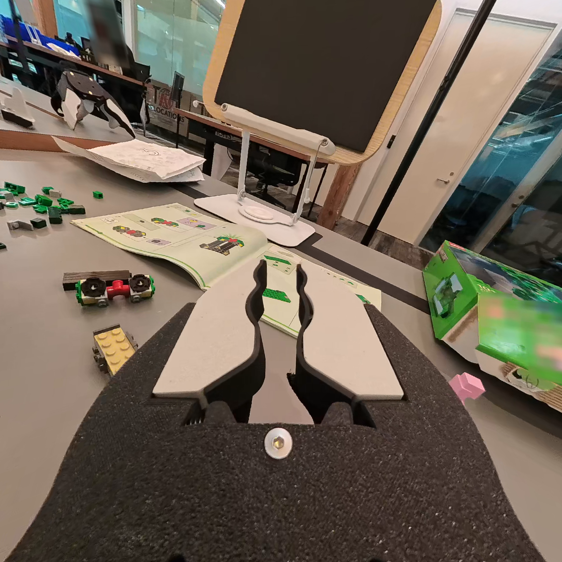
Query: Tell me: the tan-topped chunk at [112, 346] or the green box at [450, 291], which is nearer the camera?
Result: Closer: the tan-topped chunk
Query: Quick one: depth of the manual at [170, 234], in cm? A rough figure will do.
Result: Maybe 33 cm.
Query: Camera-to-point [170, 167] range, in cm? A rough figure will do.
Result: The depth is 46 cm.
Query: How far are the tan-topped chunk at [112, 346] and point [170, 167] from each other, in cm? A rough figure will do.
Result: About 42 cm, straight-line.
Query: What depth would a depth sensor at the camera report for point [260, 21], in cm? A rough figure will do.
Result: The camera is 38 cm from point [260, 21].
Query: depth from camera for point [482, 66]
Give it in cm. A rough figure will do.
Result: Roughly 257 cm from the viewpoint.
